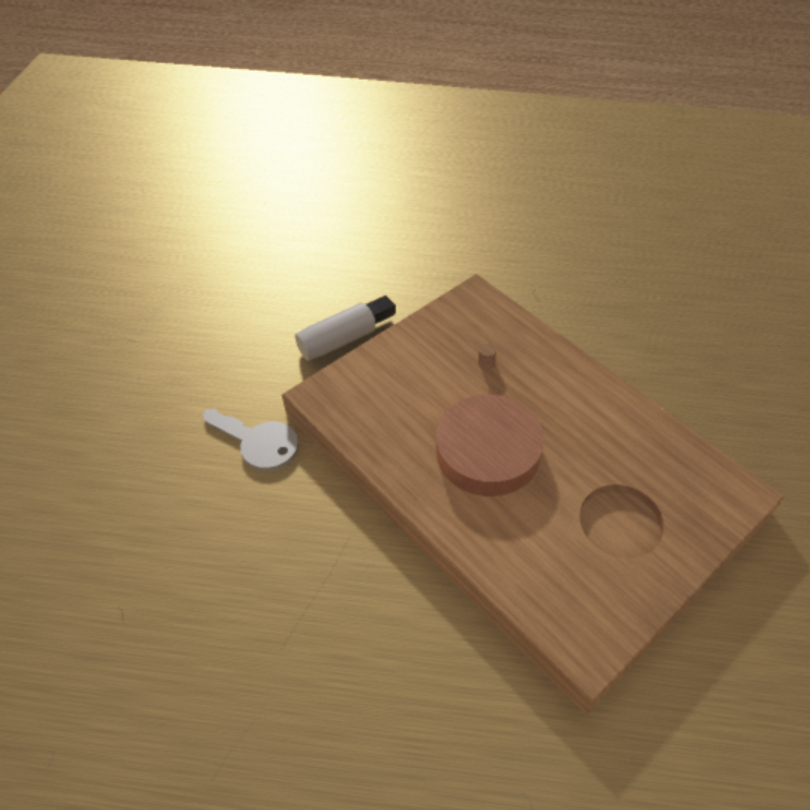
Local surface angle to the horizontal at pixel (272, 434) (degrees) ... 0
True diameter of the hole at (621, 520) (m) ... 0.029
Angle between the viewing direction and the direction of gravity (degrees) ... 39
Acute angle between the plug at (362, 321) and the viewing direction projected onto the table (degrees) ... 59
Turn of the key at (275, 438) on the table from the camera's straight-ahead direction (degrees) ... 47
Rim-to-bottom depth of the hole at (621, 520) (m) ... 0.005
